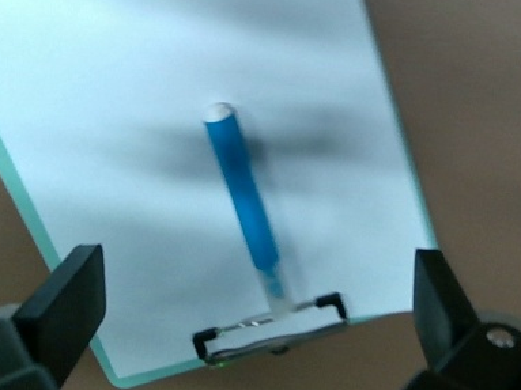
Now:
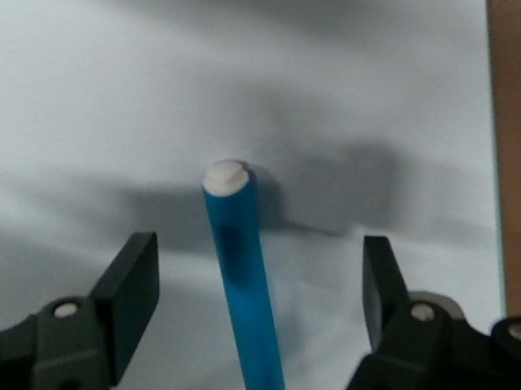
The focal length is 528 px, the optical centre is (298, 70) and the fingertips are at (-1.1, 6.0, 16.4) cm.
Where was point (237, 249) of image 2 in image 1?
[230, 157]
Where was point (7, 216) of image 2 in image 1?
[85, 159]
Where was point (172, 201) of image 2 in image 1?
[185, 136]
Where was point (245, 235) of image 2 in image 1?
[235, 149]
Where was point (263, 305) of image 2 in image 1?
[254, 198]
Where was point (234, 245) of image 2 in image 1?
[228, 154]
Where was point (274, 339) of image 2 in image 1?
[265, 221]
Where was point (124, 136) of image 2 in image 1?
[150, 95]
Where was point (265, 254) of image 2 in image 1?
[251, 163]
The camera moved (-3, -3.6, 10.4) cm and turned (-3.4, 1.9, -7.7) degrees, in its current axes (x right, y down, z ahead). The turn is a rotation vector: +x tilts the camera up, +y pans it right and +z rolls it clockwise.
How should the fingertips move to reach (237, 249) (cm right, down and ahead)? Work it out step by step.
Same point in image 1: (230, 157)
Lens distortion: small
Without the rotation = (230, 157) rotated by (3.4, -1.9, 7.7) degrees = (204, 115)
Shift in y = 115 − 249 = -134 px
Pixels from centre = 115 − 70 = 45 px
Depth = (focal length × move down − pixels from centre × move ahead) ÷ shift = (528 × (-3.6) − 45 × 10.4) ÷ (-134) = (-1900.8 − 468) ÷ (-134) = -2368.8 ÷ (-134) = 17.7 cm
Right of the camera = (x − centre x) × depth ÷ focal length = (237 − 298) × 17.7 ÷ 528 = -2.0 cm
Down from the camera = (y − centre y) × depth ÷ focal length = (249 − 70) × 17.7 ÷ 528 = 6.0 cm
Offset = (right, down, depth) − fingertips = (-2.0, 6.0, 17.7) − (-1.1, 6.0, 16.4) = (-0.9, 0.0, 1.3) cm
Between the fingers? maybe
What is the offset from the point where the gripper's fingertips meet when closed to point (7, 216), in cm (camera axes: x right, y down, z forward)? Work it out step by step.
Same point in image 1: (85, 159)
Lens distortion: small
Without the rotation = (85, 159) rotated by (3.4, -1.9, 7.7) degrees = (58, 98)
Shift in y = 98 − 216 = -118 px
Pixels from centre = 98 − 70 = 28 px
Depth = (focal length × move down − pixels from centre × move ahead) ÷ shift = (528 × (-3.6) − 28 × 10.4) ÷ (-118) = (-1900.8 − 291.2) ÷ (-118) = -2192 ÷ (-118) = 18.6 cm
Right of the camera ≈ -10.4 cm
Down from the camera ≈ 5.2 cm
Offset = (right, down, depth) − fingertips = (-10.4, 5.2, 18.6) − (-1.1, 6.0, 16.4) = (-9.3, -0.8, 2.2) cm
Between the fingers? no
